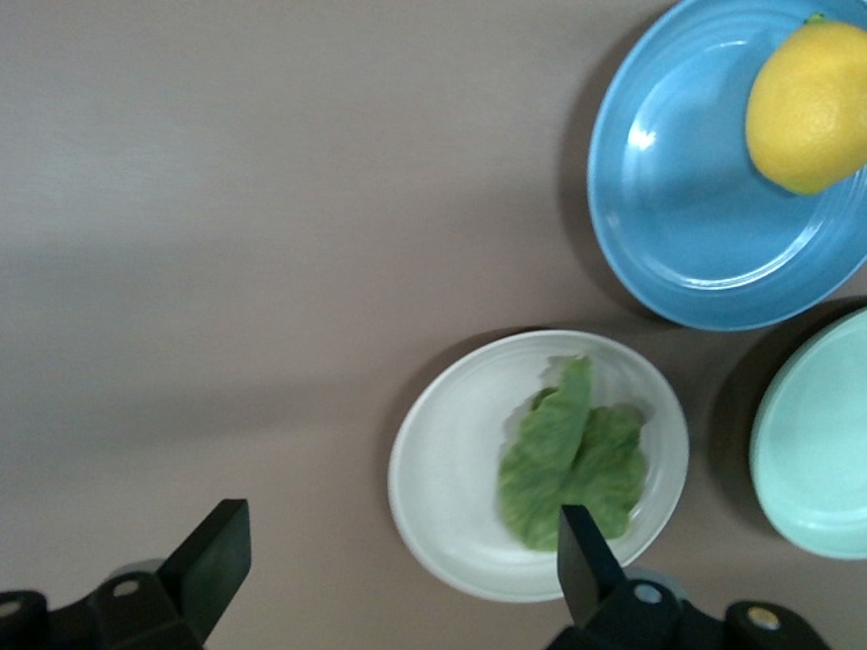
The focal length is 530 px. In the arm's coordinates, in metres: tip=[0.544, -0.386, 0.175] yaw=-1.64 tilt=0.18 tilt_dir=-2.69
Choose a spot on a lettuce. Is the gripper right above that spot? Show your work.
Lettuce: at (569, 465)
Where the gripper would land: (395, 360)
Error right in the image: about 0.109 m
Error up in the image: about -0.070 m
Image right, in the arm's axes = (cos(yaw), sin(yaw)) = (cos(-1.64), sin(-1.64)) = (-0.069, -0.998)
Image up, in the arm's axes = (-sin(yaw), cos(yaw)) = (0.998, -0.069)
Move = error right * image right + error up * image up = 0.109 * (-0.069, -0.998) + (-0.070) * (0.998, -0.069) = (-0.077, -0.104) m
Target = tip + move = (0.544, -0.386) + (-0.077, -0.104) = (0.467, -0.490) m
Length of the move = sqrt((-0.077)^2 + (-0.104)^2) = 0.129 m
Lined up (within 0.02 m)? 0.129 >= 0.02, so no
